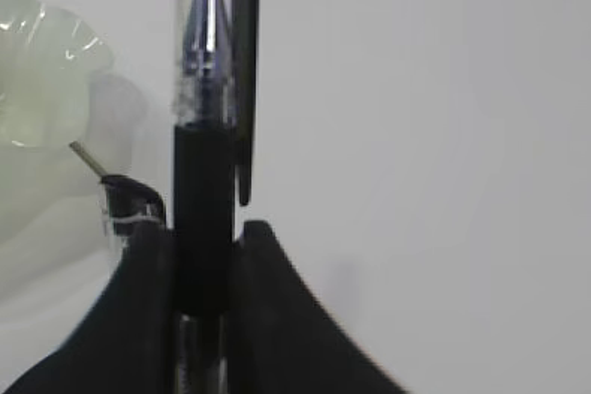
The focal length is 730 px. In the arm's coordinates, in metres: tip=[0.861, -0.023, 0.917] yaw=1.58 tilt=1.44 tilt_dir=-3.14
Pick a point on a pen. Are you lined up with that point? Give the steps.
Pen: at (210, 80)
Going straight down, the gripper lands at: (199, 243)
Error right in the image ≈ 0.000 m
Error up in the image ≈ 0.002 m
Image right, in the arm's axes = (cos(yaw), sin(yaw)) = (cos(1.58), sin(1.58)) = (-0.009, 1.000)
Image up, in the arm's axes = (-sin(yaw), cos(yaw)) = (-1.000, -0.009)
Move = error right · image right + error up · image up = 0.000 · (-0.009, 1.000) + 0.002 · (-1.000, -0.009) = (-0.002, 0.000) m
Target = tip + move = (0.861, -0.023) + (-0.002, 0.000) = (0.859, -0.023) m
Distance to move = √((-0.002)² + 0.000²) = 0.002 m
Lined up (within 0.02 m)? 0.002 < 0.02, so yes
